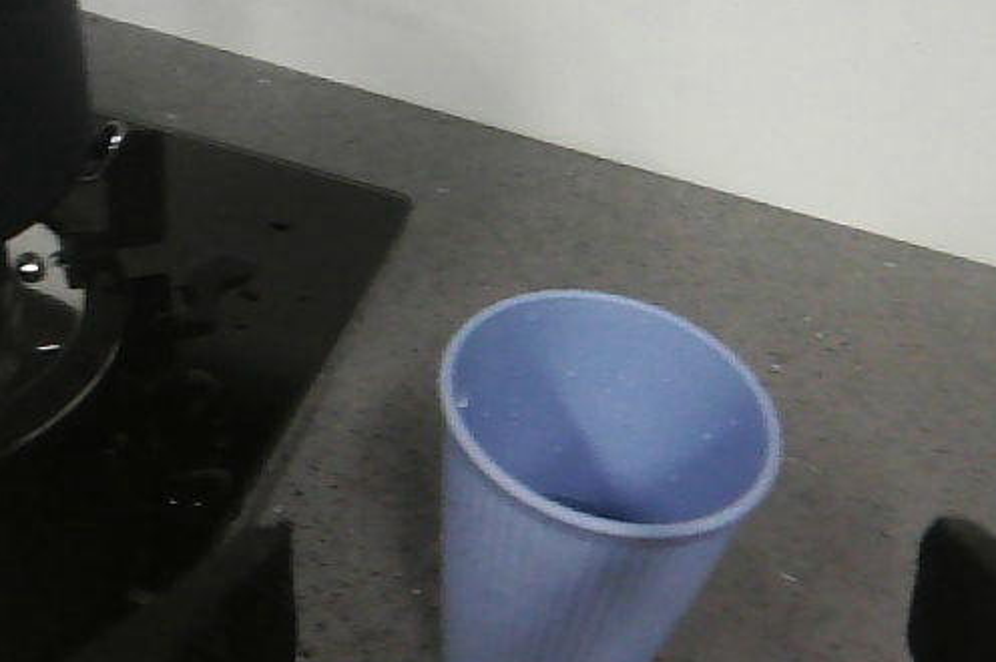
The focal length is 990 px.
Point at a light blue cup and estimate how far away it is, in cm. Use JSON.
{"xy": [613, 438], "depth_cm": 29.3}
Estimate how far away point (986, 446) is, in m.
0.457
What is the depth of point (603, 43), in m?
0.508
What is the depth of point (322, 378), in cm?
37.8
